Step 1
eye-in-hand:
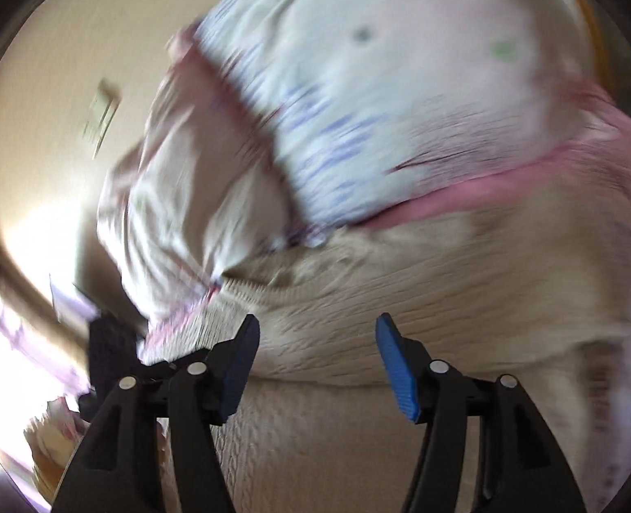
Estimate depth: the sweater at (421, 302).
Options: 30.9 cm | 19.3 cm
19.3 cm
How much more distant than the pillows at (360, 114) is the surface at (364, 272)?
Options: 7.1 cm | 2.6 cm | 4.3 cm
4.3 cm
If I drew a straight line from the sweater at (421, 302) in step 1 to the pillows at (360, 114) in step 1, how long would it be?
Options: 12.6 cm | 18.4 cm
18.4 cm
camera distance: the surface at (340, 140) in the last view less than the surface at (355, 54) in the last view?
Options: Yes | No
No
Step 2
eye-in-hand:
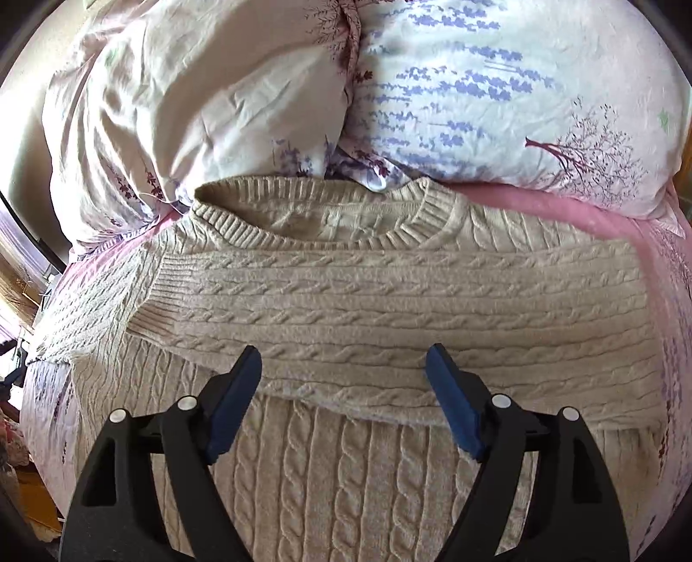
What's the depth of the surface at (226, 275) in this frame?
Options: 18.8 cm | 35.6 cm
18.8 cm
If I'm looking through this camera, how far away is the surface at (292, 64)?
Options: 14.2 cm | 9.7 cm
14.2 cm
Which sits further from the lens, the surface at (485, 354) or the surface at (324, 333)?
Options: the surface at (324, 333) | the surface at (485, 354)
the surface at (324, 333)
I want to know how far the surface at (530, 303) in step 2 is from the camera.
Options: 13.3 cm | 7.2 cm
13.3 cm
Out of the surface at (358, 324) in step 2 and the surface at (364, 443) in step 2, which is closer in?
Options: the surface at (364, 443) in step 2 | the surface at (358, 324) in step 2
the surface at (364, 443) in step 2
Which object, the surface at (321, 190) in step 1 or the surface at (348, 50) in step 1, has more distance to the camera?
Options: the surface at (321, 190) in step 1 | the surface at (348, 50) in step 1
the surface at (321, 190) in step 1
